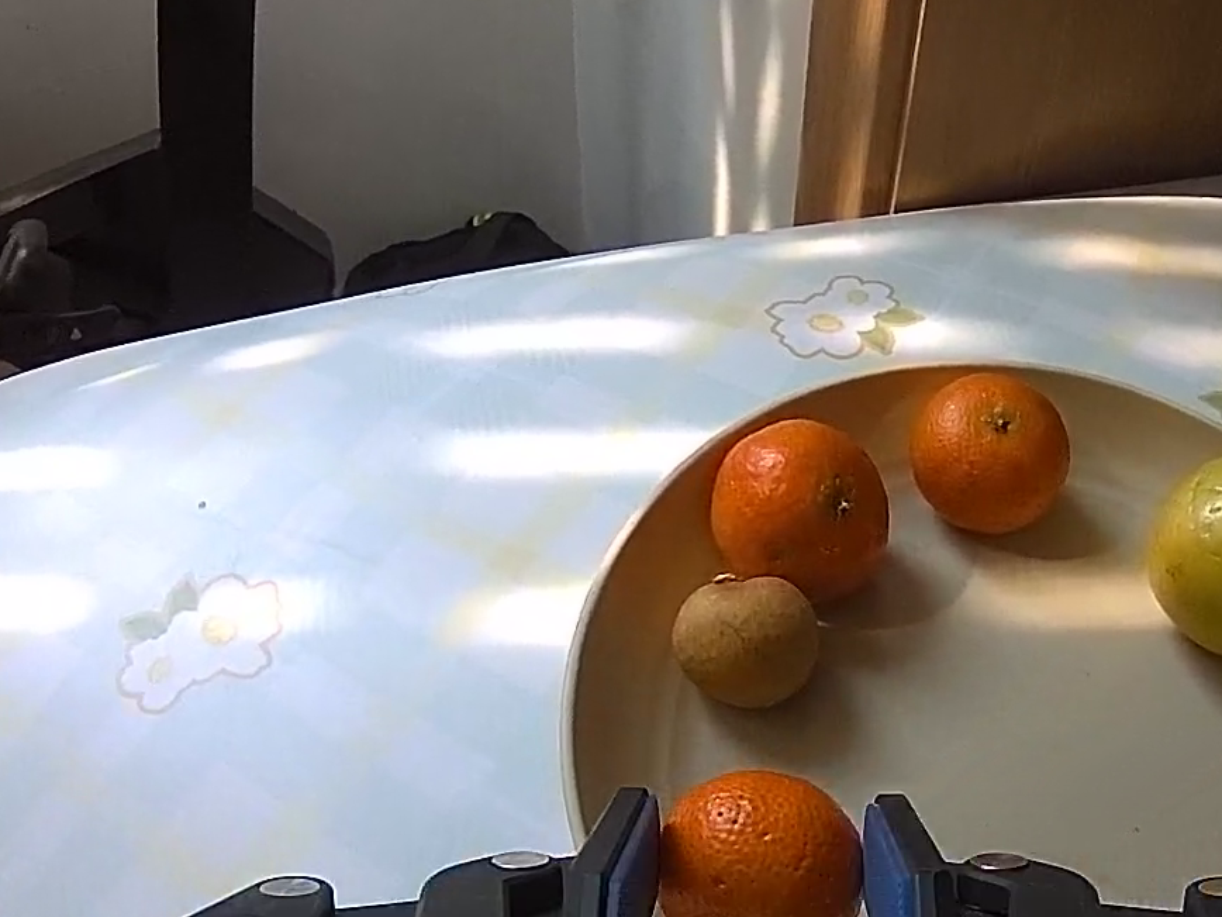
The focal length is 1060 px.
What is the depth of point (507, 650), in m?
0.234
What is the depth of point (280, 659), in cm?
22.9
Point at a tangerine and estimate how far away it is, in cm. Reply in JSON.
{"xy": [755, 861], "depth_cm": 14.6}
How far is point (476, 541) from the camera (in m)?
0.253
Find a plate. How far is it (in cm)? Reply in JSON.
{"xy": [1012, 683], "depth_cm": 23.0}
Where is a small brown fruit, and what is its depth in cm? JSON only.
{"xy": [746, 638], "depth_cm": 20.7}
